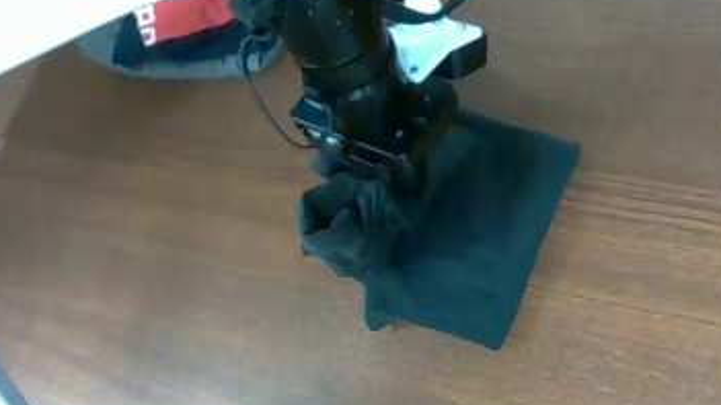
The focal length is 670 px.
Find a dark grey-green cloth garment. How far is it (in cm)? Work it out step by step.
Location: (440, 249)
Opposite edges: (320, 185), (536, 257)
Apparent size = √((536 - 320)² + (257 - 185)²) = 228 px
Physical size ≈ 17.6 cm
Depth = focal length · physical size / apparent size = 670 · 17.6 / 228 = 51.7 cm
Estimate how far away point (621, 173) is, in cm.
53.7
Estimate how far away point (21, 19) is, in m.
0.268
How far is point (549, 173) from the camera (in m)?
0.535
